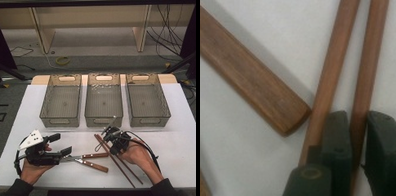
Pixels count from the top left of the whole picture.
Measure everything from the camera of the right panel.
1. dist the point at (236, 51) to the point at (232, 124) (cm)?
Straight line: 3.2 cm.
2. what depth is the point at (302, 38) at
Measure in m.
Depth: 0.112 m.
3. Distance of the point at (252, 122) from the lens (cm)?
Looks like 11.6 cm.
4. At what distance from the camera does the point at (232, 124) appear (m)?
It's about 0.117 m away.
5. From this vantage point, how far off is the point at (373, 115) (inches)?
3.5 in or so.
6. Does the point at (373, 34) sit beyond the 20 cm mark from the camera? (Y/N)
N
